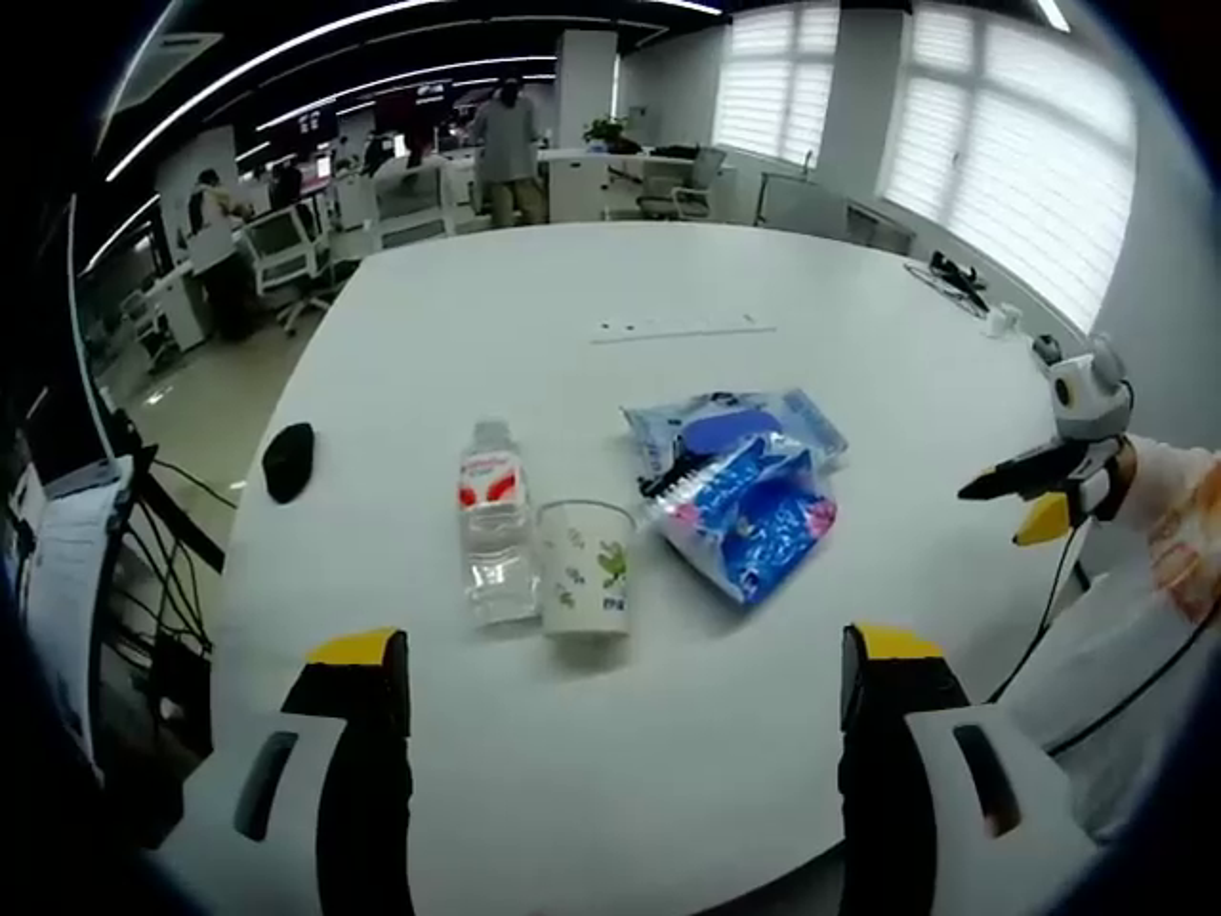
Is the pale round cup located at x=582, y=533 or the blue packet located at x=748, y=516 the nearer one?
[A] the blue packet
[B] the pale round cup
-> B
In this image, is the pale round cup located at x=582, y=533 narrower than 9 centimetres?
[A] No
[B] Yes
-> B
